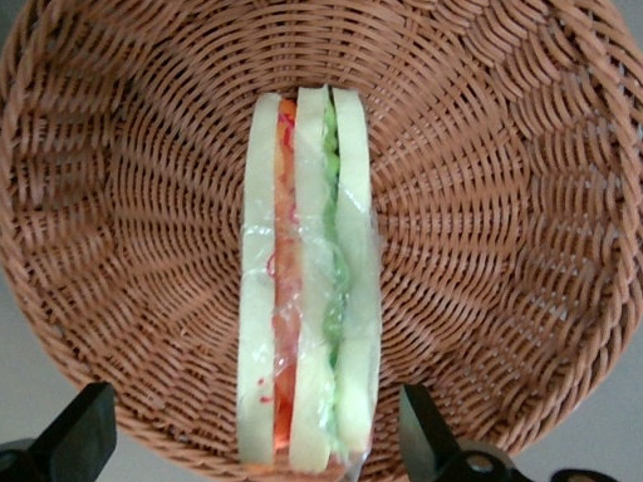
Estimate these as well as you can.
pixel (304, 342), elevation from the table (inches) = 4.2
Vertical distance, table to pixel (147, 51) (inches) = 0.6
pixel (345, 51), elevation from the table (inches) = 0.6
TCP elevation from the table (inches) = 4.6
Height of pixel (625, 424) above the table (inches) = 0.0
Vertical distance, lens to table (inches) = 9.8
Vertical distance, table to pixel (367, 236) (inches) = 2.9
